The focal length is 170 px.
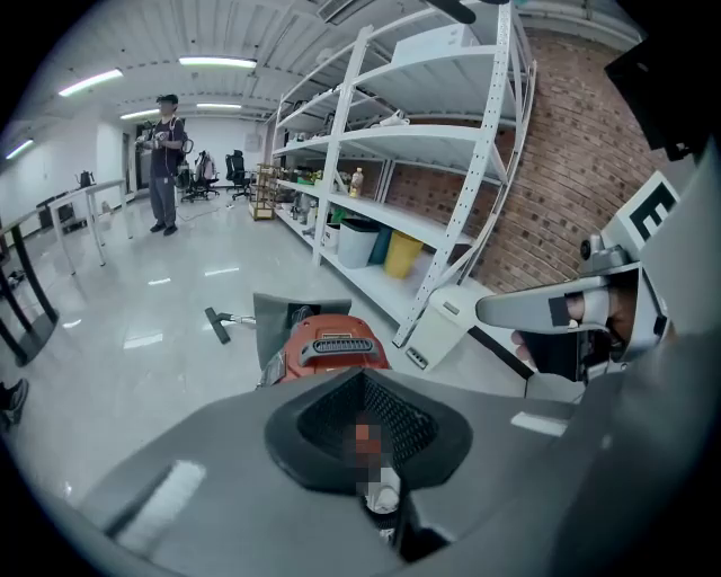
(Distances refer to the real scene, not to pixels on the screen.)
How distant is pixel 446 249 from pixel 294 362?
23.56 inches

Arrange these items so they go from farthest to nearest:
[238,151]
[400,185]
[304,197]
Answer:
[238,151]
[304,197]
[400,185]

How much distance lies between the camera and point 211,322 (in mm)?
677

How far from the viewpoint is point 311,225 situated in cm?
165.2

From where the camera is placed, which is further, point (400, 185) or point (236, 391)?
point (400, 185)

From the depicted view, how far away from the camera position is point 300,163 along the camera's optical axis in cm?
255.7

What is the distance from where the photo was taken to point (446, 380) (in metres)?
0.752

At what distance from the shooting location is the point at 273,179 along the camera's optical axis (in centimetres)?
212.3

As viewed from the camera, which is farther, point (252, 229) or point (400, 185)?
point (252, 229)

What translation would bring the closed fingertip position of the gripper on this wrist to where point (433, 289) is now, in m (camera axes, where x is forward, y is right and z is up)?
(0.562, 0.303, 0.035)

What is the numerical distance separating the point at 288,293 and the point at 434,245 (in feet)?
2.924

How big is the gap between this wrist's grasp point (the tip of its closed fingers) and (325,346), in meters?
0.174

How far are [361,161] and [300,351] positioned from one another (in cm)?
192.7

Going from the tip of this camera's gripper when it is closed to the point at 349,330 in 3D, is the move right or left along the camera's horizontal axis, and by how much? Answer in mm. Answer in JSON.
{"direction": "left", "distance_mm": 25}

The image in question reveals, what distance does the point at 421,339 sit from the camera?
2.406ft

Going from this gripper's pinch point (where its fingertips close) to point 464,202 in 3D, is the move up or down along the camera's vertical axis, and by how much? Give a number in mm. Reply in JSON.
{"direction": "up", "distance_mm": 334}

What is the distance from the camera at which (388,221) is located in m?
0.768

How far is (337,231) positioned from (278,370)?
99.2cm

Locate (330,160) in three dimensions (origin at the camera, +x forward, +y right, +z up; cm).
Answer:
(100.5, -18.8, 85.1)

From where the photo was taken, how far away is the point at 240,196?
3.638 meters

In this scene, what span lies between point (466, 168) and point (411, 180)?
0.514 meters

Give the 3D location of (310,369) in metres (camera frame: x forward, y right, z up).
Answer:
(0.259, -0.079, -0.140)

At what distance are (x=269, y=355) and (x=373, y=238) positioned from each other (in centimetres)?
84.6

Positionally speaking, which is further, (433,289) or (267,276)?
(267,276)

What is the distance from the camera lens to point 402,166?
1.282m

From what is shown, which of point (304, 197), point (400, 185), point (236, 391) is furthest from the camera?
point (304, 197)

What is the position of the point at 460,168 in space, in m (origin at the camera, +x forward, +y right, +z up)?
(0.886, 0.668, 0.763)
